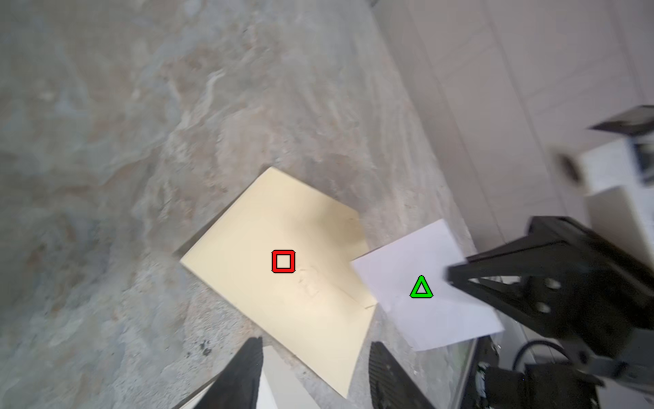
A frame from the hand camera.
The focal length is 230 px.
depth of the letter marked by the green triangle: 20.9 cm
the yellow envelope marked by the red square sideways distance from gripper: 3.3 cm left
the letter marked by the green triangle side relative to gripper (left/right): right
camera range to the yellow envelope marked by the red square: 24.4 cm
